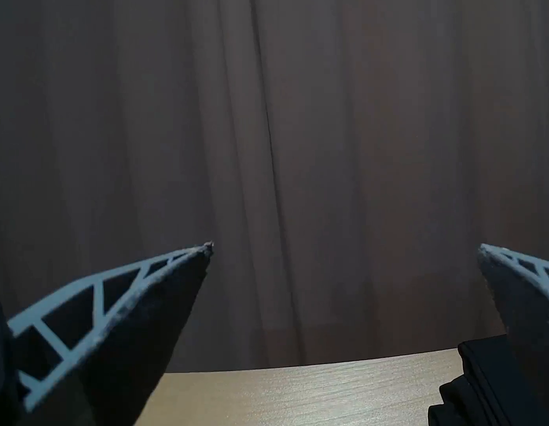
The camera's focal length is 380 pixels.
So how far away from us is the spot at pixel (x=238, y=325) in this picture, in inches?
~39.2 in
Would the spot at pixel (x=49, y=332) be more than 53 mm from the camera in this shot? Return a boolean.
True
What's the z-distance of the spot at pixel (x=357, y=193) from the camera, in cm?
~88.4 cm
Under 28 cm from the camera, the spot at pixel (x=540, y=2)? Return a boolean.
False
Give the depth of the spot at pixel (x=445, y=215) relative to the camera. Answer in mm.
~865 mm
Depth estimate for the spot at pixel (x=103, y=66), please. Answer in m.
~0.886 m
